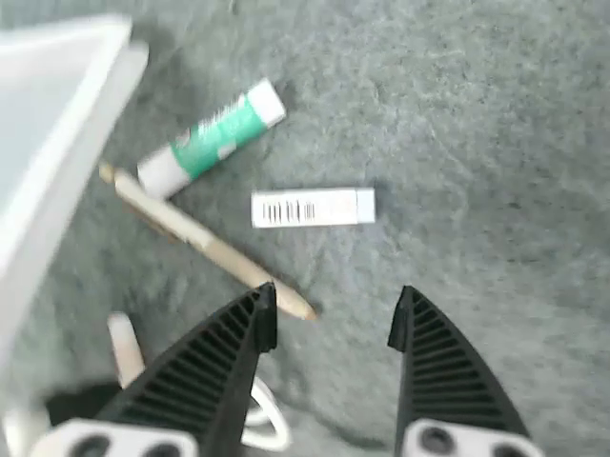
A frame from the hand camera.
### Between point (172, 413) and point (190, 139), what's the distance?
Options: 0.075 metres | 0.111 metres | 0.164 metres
0.164 metres

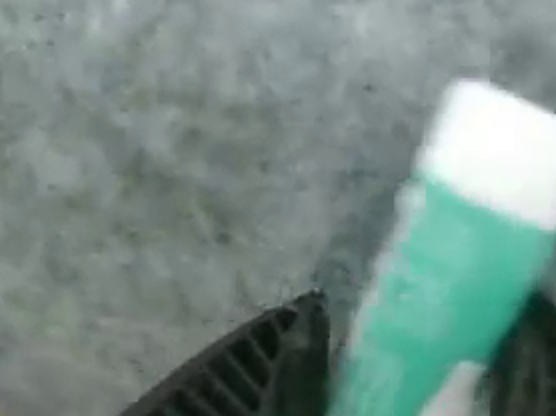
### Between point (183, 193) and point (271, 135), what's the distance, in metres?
0.016 metres

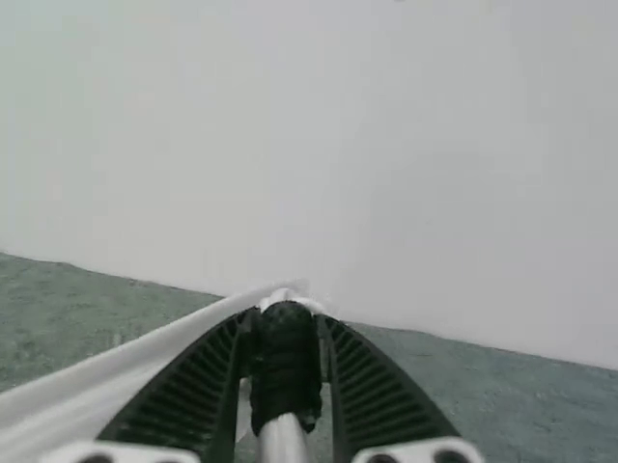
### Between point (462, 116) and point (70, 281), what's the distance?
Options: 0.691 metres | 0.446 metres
0.446 metres

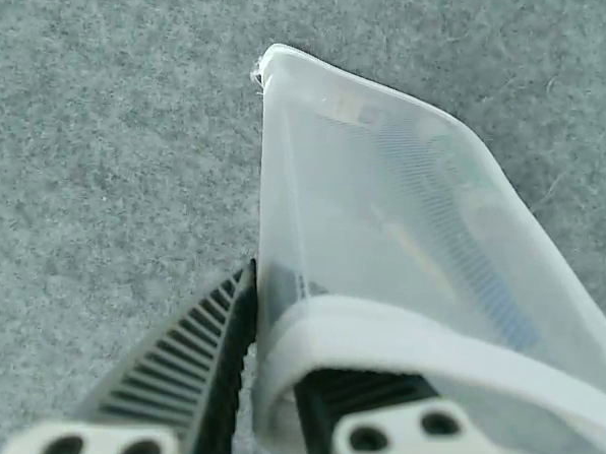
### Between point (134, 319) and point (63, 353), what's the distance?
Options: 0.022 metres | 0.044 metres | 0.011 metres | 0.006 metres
0.044 metres

